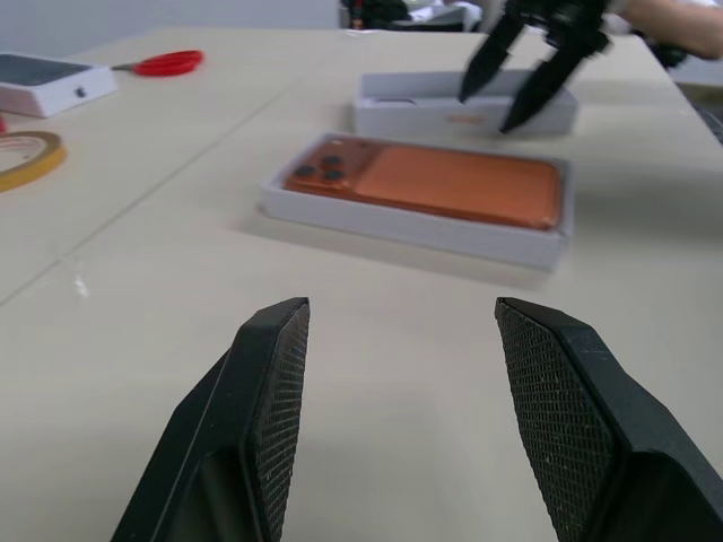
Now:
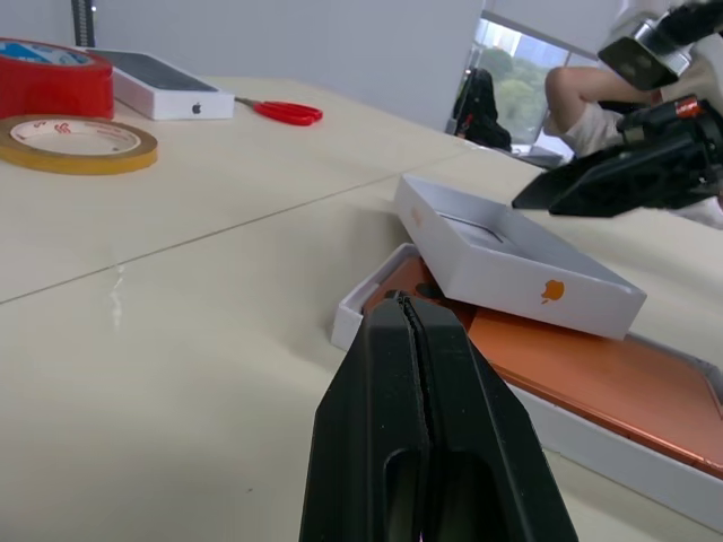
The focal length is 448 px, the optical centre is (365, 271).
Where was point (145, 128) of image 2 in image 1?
[41, 128]
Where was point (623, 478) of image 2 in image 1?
[496, 253]
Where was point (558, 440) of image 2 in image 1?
[446, 245]
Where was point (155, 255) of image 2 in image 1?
[103, 229]
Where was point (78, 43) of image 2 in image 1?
out of view
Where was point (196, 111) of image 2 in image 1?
[81, 95]
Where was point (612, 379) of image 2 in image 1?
[479, 189]
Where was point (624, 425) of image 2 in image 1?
[485, 216]
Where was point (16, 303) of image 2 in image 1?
[13, 299]
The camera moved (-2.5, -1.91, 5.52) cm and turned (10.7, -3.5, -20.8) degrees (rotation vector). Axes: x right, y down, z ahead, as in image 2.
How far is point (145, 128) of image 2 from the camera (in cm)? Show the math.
In image 1: (41, 128)
Lens distortion: small
Without the rotation = (41, 128) rotated by (-10.7, 3.5, 20.8) degrees = (148, 128)
Disparity in x = 148 - 145 = 3 px, too small to triangulate
Depth by eye: about 40.1 cm
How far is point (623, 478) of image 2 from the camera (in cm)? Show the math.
In image 1: (496, 253)
Lens distortion: small
Without the rotation = (496, 253) rotated by (-10.7, 3.5, 20.8) degrees = (511, 391)
Disparity in x = 511 - 623 = -112 px
Pixels from centre = 511 - 365 = 146 px
Depth = (focal length * move right - pixels from centre * move ahead) / disparity = (448 * (-2.5) - 146 * 5.52) / (-112) = (-1120 - 805.92) / (-112) = -1925.92 / (-112) = 17.2 cm
